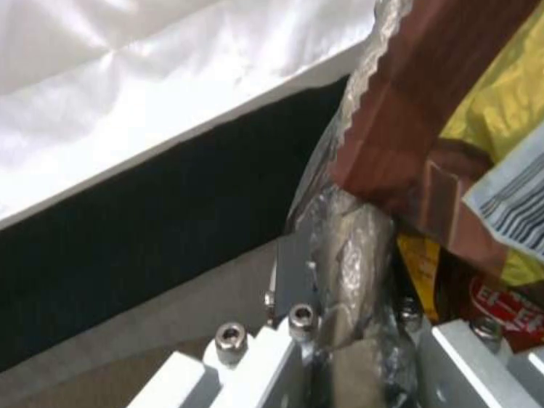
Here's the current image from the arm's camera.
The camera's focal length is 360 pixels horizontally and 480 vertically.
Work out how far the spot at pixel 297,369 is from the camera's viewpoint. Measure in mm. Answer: 92 mm
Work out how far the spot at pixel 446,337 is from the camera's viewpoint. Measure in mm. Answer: 87 mm
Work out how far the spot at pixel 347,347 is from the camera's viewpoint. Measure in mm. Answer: 94 mm
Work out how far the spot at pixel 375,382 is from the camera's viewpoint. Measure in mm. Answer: 90 mm
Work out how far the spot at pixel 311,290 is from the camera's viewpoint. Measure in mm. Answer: 109 mm
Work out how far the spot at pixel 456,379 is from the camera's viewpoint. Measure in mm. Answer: 80 mm
